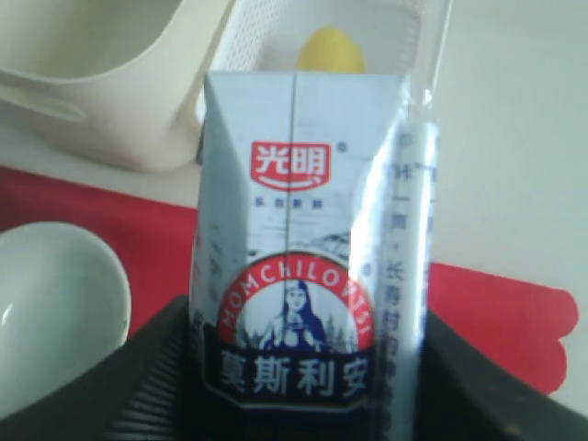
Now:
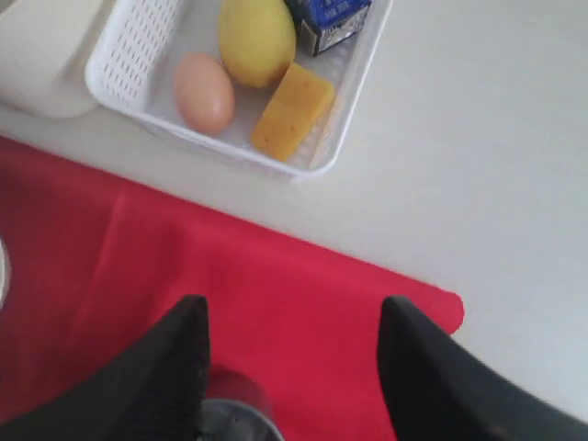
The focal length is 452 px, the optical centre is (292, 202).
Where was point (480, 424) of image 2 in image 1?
on the gripper
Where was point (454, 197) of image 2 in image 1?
[536, 196]
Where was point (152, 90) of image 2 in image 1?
hidden
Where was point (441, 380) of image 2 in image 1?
on the gripper
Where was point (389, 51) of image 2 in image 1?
[442, 79]
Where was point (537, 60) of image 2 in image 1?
[582, 66]
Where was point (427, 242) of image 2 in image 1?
[520, 241]
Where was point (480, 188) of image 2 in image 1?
[560, 185]
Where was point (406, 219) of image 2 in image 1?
[493, 222]
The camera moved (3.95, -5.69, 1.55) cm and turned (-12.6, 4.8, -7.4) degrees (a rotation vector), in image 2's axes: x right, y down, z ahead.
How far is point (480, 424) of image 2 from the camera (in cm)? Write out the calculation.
In image 1: it moves with the camera, so can't triangulate
Depth ≈ 6.5 cm
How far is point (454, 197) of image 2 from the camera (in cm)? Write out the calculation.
In image 1: (536, 196)
Lens distortion: small
With the camera's turn undone = (536, 196) rotated by (12.6, -4.8, 7.4) degrees = (498, 126)
Shift in y = 126 − 197 = -71 px
Pixels from centre = 126 − 202 = -76 px
Depth = (focal length × move down − pixels from centre × move ahead) ÷ shift = (452 × (-5.69) − (-76) × 1.55) ÷ (-71) = (-2571.88 − (-117.8)) ÷ (-71) = -2454.08 ÷ (-71) = 34.6 cm
